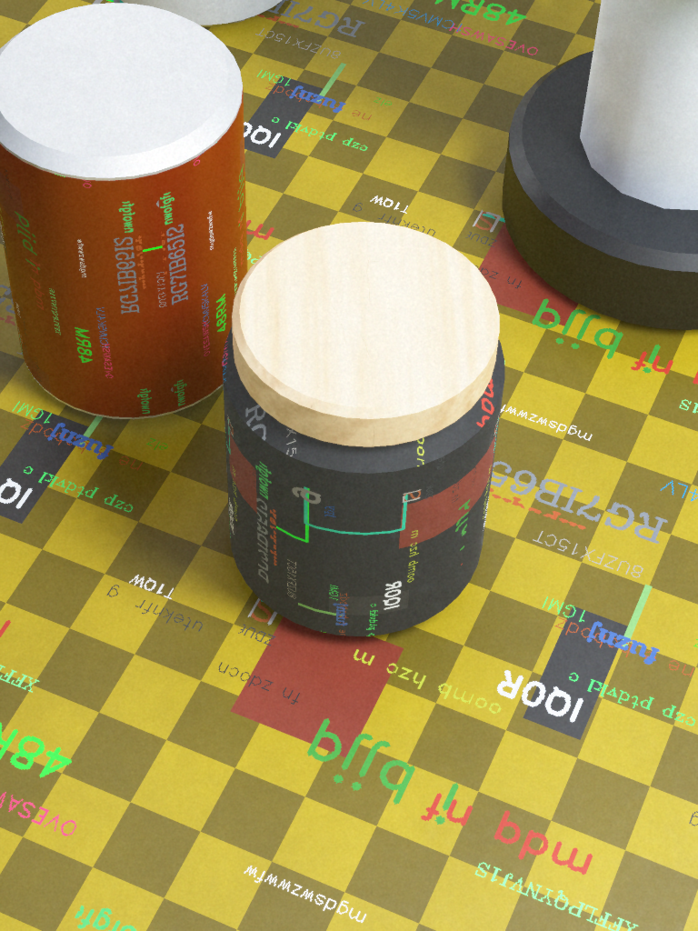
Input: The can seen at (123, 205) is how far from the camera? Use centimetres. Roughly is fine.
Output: 52
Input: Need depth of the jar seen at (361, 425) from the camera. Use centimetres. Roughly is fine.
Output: 47
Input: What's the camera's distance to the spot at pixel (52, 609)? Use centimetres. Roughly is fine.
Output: 55
